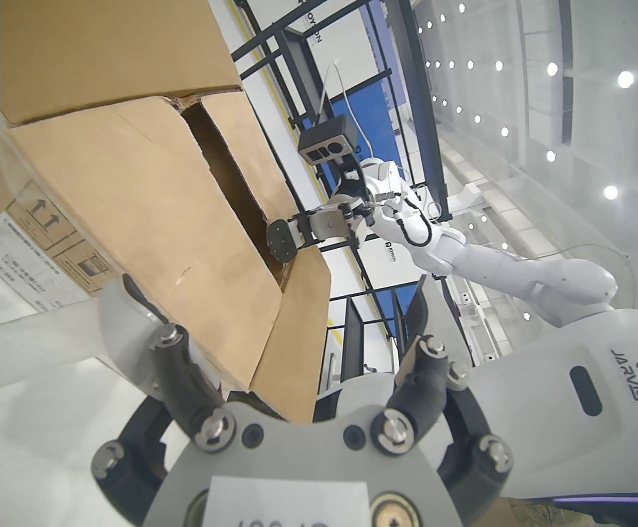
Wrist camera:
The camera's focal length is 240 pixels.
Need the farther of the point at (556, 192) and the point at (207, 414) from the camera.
the point at (556, 192)
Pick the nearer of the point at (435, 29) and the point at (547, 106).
the point at (547, 106)
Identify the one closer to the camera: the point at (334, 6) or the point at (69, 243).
the point at (69, 243)
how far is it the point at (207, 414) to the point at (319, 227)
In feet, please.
around 0.9 ft
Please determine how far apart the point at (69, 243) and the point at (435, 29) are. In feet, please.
around 23.5 ft
